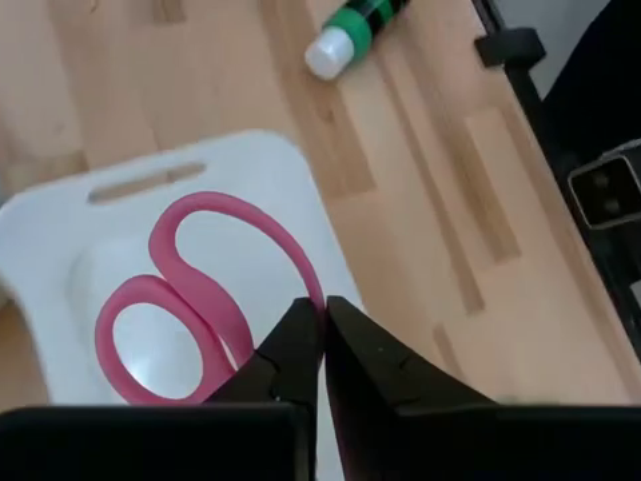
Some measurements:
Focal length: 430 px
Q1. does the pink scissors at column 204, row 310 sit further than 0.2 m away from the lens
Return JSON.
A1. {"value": false}

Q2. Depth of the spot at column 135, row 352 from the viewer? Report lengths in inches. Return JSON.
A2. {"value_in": 9.1}

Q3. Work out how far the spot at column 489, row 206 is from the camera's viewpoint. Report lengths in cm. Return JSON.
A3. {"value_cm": 32.0}

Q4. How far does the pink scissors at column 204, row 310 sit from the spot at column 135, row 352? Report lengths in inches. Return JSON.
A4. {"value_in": 6.3}

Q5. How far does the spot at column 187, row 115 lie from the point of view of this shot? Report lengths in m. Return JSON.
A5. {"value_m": 0.279}

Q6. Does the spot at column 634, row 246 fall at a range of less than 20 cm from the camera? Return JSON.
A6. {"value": false}

